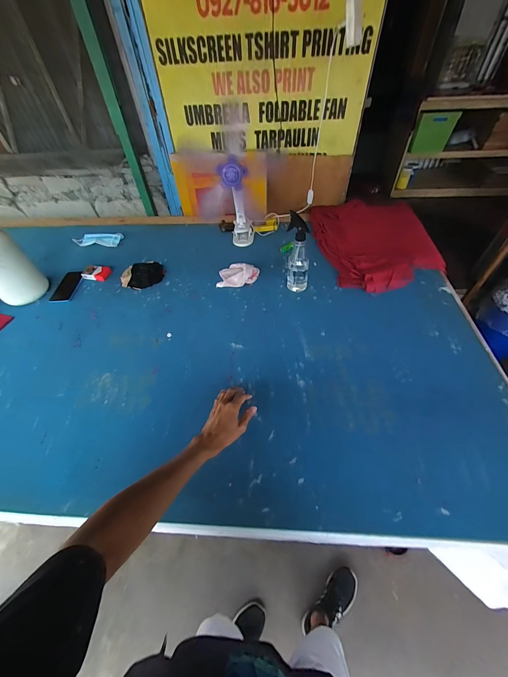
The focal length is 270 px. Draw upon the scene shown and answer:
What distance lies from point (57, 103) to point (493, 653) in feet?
9.21

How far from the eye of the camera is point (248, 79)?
1.03 metres

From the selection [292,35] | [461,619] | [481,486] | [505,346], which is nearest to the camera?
[481,486]

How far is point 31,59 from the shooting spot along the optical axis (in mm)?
1106

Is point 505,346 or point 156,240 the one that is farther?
point 505,346

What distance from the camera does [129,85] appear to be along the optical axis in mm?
1096

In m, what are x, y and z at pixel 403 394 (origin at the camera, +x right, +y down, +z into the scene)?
(0.370, 0.138, 0.666)

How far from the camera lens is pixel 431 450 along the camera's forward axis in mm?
585

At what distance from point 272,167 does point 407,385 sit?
1089 millimetres

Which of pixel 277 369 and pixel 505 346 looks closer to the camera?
pixel 277 369

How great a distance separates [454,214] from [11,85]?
9.287 ft

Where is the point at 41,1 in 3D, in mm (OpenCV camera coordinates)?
(-782, -1238, 988)

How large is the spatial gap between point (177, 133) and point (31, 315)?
952mm

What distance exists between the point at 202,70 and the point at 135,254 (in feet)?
2.40

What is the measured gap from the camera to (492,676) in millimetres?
953

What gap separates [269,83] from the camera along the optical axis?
1.03 metres

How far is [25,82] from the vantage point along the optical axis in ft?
3.82

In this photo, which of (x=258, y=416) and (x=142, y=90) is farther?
(x=142, y=90)

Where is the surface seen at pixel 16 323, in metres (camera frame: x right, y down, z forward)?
(-0.796, -0.052, 0.902)

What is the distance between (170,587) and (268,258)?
55.19 inches

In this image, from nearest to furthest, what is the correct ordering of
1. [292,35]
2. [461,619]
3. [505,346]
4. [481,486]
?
[481,486]
[292,35]
[461,619]
[505,346]

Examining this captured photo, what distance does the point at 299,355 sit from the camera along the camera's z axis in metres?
0.76

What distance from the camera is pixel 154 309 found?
920 mm
